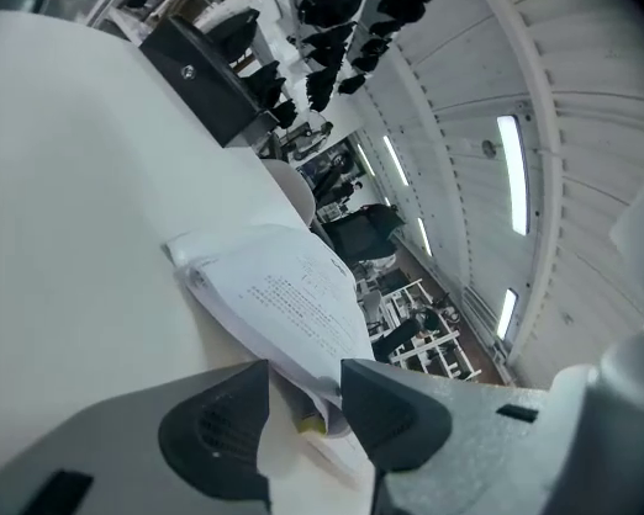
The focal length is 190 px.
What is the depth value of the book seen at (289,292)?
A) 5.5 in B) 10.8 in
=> A
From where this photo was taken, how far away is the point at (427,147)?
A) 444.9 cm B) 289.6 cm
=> B
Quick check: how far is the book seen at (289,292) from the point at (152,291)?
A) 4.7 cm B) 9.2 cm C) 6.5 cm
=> B
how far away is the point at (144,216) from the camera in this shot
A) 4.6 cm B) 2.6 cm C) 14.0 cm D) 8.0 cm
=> D
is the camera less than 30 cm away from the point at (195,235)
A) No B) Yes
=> B
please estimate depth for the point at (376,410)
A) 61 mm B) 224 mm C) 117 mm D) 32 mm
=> A
